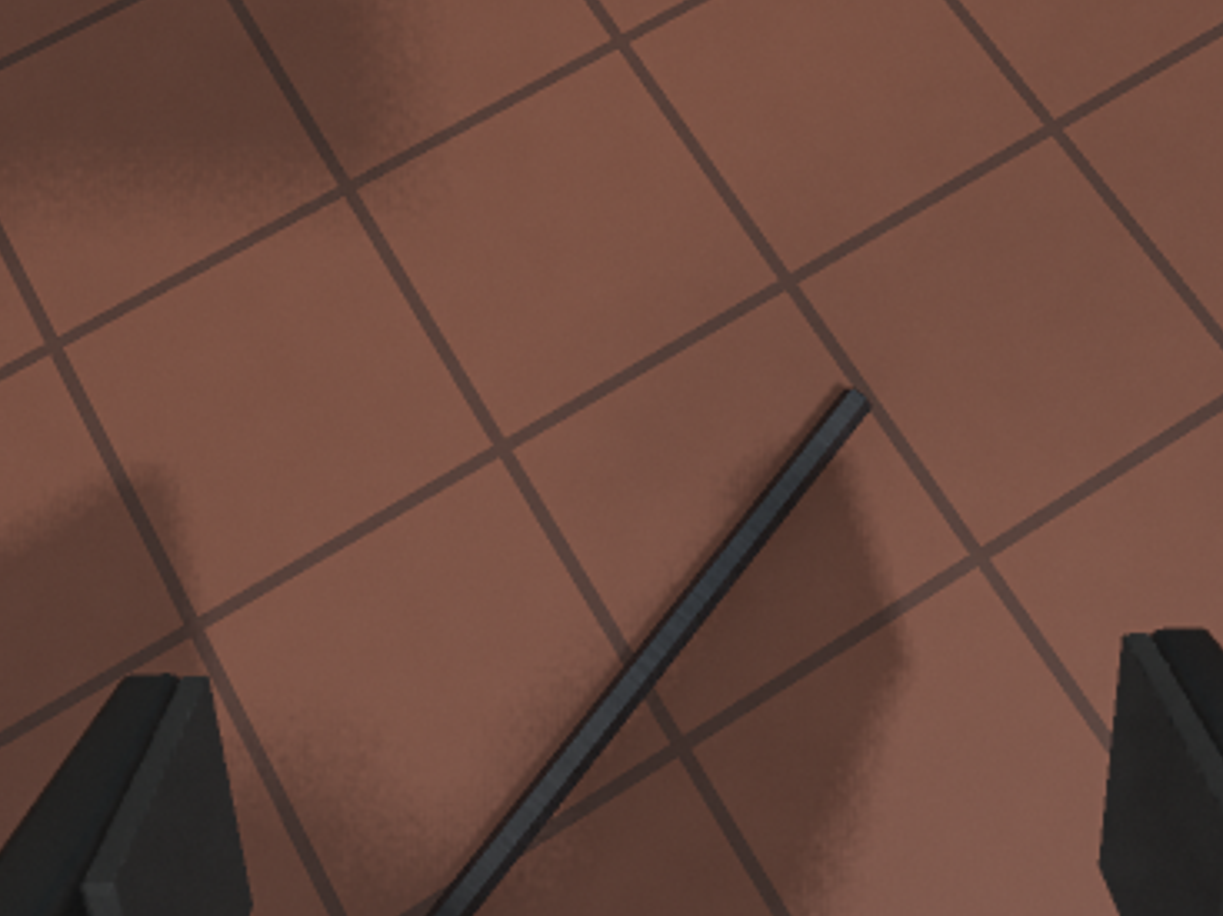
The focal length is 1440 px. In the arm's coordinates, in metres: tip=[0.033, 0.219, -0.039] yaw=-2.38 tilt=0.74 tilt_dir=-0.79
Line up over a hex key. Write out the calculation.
Hex key: pixel (631, 687)
Spot straight below the gripper: (680, 800)
Gap right in the picture ≈ -0.005 m
Gap up in the picture ≈ 0.010 m
Picture right, in the arm's axes = (cos(yaw), sin(yaw)) = (cos(-2.38), sin(-2.38)) = (-0.724, -0.690)
Picture up, in the arm's axes = (-sin(yaw), cos(yaw)) = (0.690, -0.724)
Move = gap right × picture right + gap up × picture up = -0.005 × (-0.724, -0.690) + 0.010 × (0.690, -0.724) = (0.011, -0.004) m
New position = tip + move = (0.033, 0.219) + (0.011, -0.004) = (0.044, 0.215) m
Distance to move = √(0.011² + (-0.004)²) = 0.012 m
Lined up already (within 0.02 m)? 0.012 < 0.02, so yes
